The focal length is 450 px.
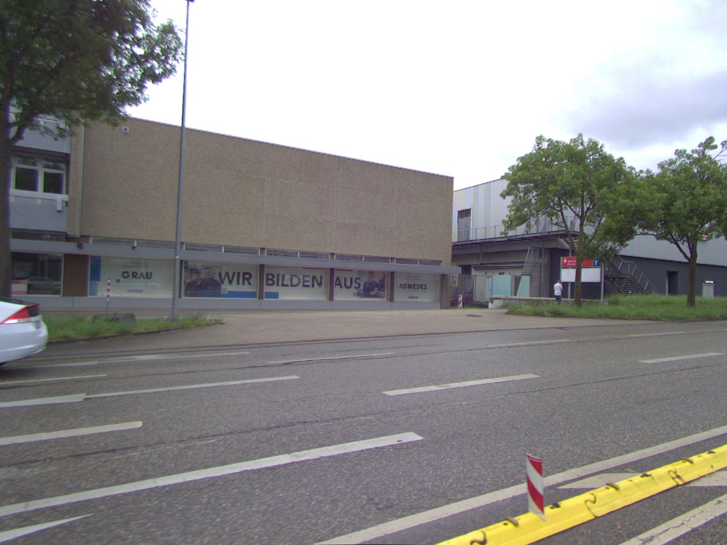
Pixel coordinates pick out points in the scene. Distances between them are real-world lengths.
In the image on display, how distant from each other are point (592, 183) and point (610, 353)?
13.2 meters

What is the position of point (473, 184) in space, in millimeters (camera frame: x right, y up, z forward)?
(11456, 8852, 46515)

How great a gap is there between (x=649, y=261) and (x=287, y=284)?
36.6 meters

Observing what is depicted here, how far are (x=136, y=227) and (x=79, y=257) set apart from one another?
3190mm

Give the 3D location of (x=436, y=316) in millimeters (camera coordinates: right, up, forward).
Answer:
(2995, -1734, 18148)

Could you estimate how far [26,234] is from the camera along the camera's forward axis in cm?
2326

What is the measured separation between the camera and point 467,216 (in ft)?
161

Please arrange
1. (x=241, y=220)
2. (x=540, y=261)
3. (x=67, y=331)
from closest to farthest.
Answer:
(x=67, y=331)
(x=241, y=220)
(x=540, y=261)

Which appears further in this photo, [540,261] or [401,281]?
[540,261]

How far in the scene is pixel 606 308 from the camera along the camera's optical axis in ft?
68.6

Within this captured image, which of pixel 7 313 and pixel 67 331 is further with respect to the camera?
pixel 7 313

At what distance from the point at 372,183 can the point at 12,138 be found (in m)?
23.1

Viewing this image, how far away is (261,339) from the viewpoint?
12.2 meters

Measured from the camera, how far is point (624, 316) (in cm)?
2024

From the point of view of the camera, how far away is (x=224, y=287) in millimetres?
28419

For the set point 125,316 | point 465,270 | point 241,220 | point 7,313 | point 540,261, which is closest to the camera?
point 7,313

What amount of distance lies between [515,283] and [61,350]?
1321 inches

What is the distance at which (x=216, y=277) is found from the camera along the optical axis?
1111 inches

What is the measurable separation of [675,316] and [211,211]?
2545 centimetres

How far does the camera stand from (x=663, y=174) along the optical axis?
2613cm

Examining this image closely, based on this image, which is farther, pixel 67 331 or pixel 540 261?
pixel 540 261

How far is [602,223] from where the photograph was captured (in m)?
27.0

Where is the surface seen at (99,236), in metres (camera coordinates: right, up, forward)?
(-14.46, 1.87, 24.79)
